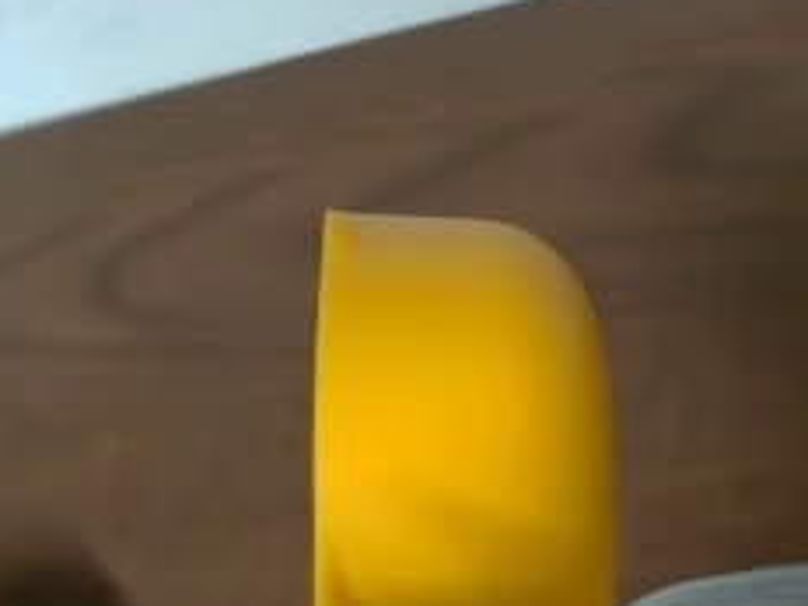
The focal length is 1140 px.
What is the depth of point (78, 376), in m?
0.476
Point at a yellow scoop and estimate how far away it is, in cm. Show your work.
Location: (463, 429)
Edges: (316, 488), (613, 488)
Apparent span = 613 - 316 = 297 px
Actual span ≈ 3.1 cm
Depth = focal length * actual span / apparent span = 1140 * 3.1 / 297 = 11.9 cm
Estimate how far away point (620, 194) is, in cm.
41.2
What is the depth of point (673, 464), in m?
0.357
